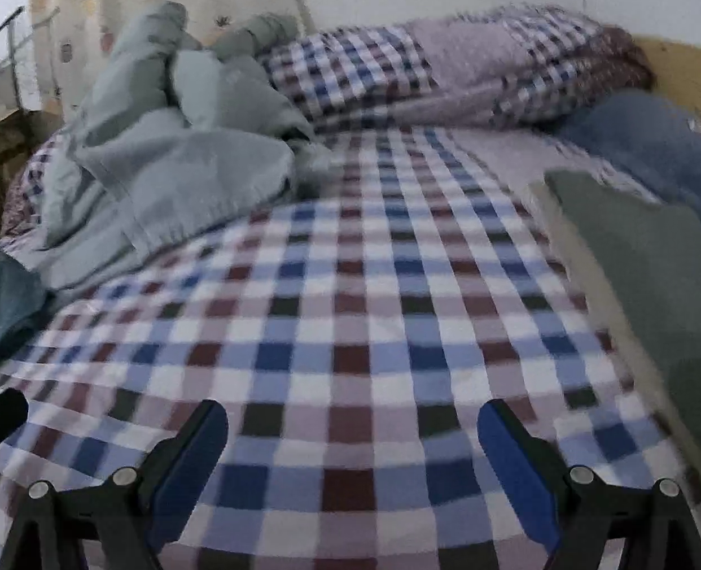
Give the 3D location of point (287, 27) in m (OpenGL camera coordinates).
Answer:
(-0.163, 0.662, -0.701)

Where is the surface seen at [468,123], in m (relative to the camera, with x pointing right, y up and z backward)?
(0.258, 0.362, -0.681)

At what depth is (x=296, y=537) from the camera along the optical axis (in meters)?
0.120

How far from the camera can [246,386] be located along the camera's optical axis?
0.202 meters

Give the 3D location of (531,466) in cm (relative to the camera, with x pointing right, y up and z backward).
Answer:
(4.5, -4.4, -6.9)

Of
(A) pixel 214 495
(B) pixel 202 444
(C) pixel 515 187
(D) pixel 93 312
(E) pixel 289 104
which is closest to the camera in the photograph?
(B) pixel 202 444

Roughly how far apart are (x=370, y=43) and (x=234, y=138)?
0.460m

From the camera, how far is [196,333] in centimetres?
23.8

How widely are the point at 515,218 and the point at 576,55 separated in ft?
2.044

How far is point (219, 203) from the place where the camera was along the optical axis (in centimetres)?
37.3

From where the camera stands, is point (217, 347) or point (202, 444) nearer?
point (202, 444)

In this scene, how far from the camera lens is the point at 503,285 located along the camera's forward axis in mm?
272

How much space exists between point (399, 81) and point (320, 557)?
0.721 m

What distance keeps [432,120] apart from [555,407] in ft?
2.145

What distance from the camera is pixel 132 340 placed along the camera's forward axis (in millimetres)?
237

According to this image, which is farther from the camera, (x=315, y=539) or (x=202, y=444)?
(x=315, y=539)

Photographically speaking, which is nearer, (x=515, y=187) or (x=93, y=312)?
(x=93, y=312)

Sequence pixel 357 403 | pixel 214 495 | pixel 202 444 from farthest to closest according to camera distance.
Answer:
pixel 357 403, pixel 214 495, pixel 202 444

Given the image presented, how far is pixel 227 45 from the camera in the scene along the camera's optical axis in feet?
1.823

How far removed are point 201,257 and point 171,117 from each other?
0.874ft

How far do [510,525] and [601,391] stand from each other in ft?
0.382

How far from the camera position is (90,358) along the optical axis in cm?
22.2

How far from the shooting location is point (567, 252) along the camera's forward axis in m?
0.283
